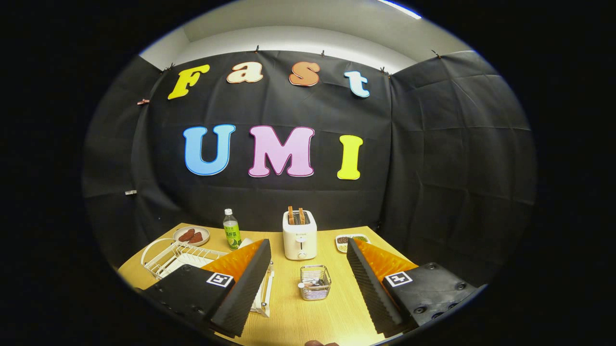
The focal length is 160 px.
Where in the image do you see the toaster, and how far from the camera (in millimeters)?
(299, 234), 492 millimeters

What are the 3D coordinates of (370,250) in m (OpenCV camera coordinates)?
(0.046, 0.065, 0.108)

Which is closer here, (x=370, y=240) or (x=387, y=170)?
(x=370, y=240)

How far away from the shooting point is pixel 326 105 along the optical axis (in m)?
0.818

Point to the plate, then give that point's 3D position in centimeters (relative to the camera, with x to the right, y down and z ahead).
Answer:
(201, 242), at (-47.2, 30.9, 49.7)

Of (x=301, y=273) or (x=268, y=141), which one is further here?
(x=268, y=141)

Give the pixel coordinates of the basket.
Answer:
(315, 282)

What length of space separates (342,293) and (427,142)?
0.996 metres

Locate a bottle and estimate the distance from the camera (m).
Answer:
(232,228), 0.505 m

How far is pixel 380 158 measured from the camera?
97.3cm

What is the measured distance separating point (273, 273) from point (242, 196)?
483mm

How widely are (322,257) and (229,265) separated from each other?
555mm

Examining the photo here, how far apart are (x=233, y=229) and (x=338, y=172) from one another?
25.34 inches

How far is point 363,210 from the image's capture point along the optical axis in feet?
3.234

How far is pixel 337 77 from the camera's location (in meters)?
0.811

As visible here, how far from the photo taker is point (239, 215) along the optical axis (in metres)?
0.769

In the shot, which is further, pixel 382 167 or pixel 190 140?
pixel 382 167

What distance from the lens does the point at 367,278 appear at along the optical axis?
0.075m

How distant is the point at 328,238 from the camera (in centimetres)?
71.9

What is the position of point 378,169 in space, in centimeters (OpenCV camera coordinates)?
(44.1, -7.3, 98.1)

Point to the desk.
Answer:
(288, 317)

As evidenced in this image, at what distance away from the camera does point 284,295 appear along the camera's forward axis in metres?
0.327
